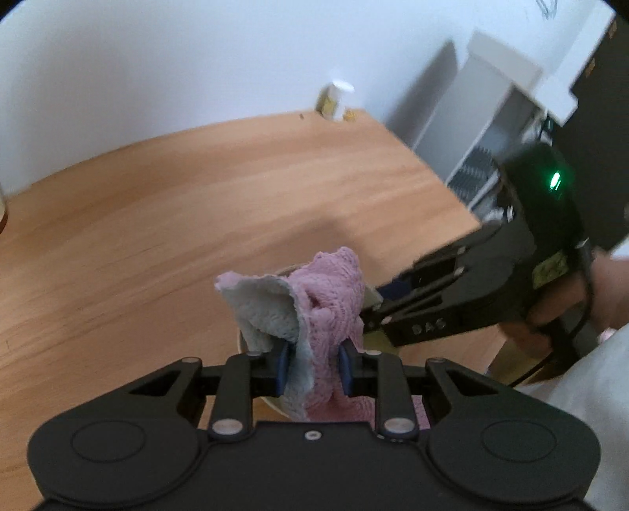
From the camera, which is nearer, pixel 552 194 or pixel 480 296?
pixel 552 194

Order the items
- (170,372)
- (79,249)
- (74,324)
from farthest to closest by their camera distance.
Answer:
(79,249), (74,324), (170,372)

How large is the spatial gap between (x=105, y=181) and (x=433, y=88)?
28.78 inches

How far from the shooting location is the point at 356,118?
19.84 inches

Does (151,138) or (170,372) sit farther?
(151,138)

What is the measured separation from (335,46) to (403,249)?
345 mm

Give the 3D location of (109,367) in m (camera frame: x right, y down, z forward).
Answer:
(-0.171, 0.082, 0.187)

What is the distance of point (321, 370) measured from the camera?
0.401 feet

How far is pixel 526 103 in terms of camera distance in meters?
0.392

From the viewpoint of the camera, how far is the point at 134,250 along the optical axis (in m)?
0.248

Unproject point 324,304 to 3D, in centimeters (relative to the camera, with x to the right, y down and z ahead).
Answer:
(0.3, 1.6, 12.8)

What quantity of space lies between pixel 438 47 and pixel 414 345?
0.628 metres

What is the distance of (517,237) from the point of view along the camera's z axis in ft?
0.490

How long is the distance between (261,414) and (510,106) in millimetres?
615

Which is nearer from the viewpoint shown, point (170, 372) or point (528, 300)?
point (170, 372)

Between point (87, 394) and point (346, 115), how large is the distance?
560mm

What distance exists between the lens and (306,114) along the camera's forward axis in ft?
1.519

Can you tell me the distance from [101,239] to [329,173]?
0.974 feet

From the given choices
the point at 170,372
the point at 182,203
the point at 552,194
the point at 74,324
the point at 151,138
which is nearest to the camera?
the point at 170,372

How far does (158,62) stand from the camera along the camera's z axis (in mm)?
248

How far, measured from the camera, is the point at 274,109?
0.425 metres

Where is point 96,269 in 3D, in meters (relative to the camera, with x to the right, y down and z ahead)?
(-0.213, 0.002, 0.224)

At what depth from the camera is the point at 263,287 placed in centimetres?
12.6
